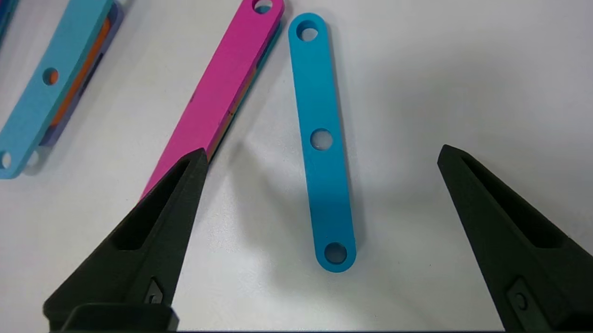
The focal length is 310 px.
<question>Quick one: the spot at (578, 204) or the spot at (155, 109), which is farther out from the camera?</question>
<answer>The spot at (155, 109)</answer>
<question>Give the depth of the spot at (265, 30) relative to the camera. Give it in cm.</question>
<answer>About 14.0 cm</answer>
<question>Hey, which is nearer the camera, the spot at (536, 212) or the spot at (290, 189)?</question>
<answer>The spot at (536, 212)</answer>
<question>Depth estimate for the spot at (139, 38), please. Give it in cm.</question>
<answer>About 16.2 cm</answer>
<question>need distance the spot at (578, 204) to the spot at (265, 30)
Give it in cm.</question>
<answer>About 15.2 cm</answer>
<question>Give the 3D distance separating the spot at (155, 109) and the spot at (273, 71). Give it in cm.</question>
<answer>About 6.4 cm</answer>
